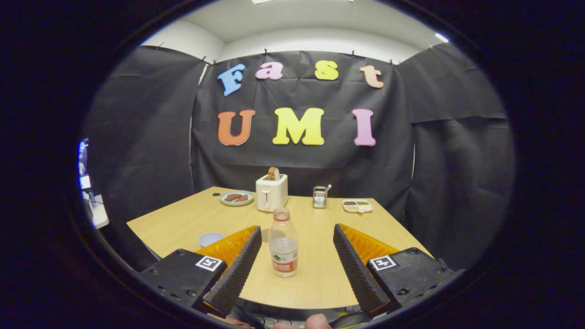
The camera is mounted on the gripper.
Question: Estimate the camera's range to the spot at pixel (320, 193).
Answer: about 0.759 m

Question: what is distance of the spot at pixel (262, 190) to the camera
Answer: about 0.677 m

Question: What depth does the camera see the spot at pixel (336, 274) at?
Answer: about 0.272 m

Question: how far away is the spot at pixel (336, 274) from the spot at pixel (321, 128)
Answer: about 0.945 m

Question: Between the spot at pixel (364, 170) and the spot at pixel (262, 190), what's the distance?
Answer: about 0.688 m

Question: Compute the depth difference, the spot at pixel (364, 170) minus the spot at pixel (183, 234).
Answer: about 0.547 m

Question: Looking at this photo, what's the depth of the spot at pixel (322, 149)?
Answer: about 0.983 m

